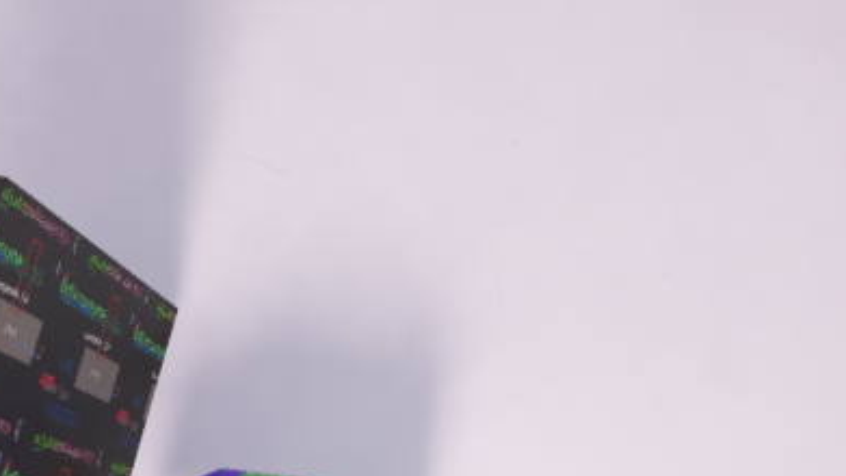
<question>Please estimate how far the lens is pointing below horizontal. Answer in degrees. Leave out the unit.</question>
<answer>69</answer>
